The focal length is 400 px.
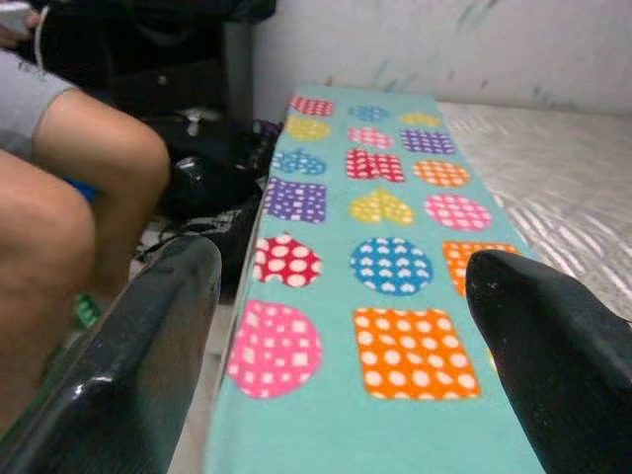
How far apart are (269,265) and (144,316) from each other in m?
0.53

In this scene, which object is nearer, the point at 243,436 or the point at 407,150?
the point at 243,436

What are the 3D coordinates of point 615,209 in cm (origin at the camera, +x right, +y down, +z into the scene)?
(60.6, -5.4, 82.3)

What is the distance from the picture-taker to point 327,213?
72.7 cm

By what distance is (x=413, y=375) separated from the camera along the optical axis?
460 mm

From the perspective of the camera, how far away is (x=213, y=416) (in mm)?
395

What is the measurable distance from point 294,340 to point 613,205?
0.75m

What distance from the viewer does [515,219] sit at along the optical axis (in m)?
0.77

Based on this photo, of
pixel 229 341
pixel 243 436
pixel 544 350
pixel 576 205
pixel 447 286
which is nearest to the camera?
pixel 544 350

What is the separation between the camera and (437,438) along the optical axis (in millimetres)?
402

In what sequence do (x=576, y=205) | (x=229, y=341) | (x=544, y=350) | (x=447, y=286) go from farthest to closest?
(x=576, y=205)
(x=447, y=286)
(x=229, y=341)
(x=544, y=350)

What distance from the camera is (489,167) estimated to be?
0.95 metres

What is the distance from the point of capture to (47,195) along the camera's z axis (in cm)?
46.5

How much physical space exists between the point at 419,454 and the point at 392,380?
3.26 inches

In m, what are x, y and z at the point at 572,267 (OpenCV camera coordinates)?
(0.414, 0.050, 0.658)

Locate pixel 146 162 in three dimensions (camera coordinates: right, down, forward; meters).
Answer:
(-0.280, -0.120, 0.654)

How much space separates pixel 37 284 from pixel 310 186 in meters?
0.48

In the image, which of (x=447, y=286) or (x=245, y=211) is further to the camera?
(x=245, y=211)

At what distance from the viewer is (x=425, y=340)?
50.6 centimetres

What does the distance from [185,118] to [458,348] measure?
88.4 cm

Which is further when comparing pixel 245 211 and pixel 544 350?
pixel 245 211

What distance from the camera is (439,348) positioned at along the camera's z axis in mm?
496
